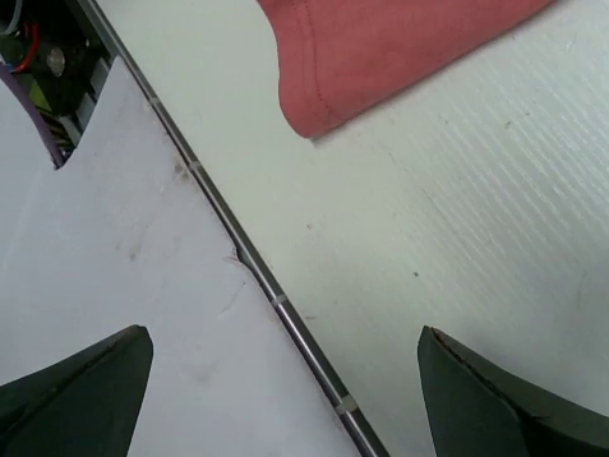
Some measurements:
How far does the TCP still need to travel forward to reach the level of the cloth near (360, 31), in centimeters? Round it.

Estimated 13 cm.

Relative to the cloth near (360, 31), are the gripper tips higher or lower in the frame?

The gripper tips are lower in the frame.

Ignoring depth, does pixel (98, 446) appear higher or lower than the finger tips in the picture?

In the picture, pixel (98, 446) appears lower than the finger tips.

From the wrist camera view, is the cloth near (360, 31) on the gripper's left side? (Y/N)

N.

